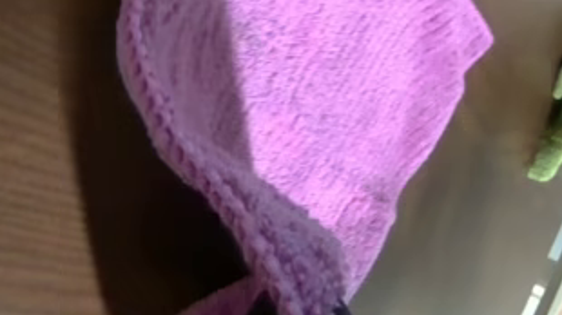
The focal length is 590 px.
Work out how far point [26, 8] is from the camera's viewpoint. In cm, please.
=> Around 15.3 centimeters.
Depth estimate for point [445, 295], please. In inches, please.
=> 21.7 inches or so.
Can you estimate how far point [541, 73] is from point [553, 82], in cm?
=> It comes to 5.3 centimeters.
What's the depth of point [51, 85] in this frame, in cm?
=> Roughly 16.8 centimeters from the viewpoint.
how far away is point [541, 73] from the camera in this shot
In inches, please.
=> Roughly 20.8 inches from the viewpoint.
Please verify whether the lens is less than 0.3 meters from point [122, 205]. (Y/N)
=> Y
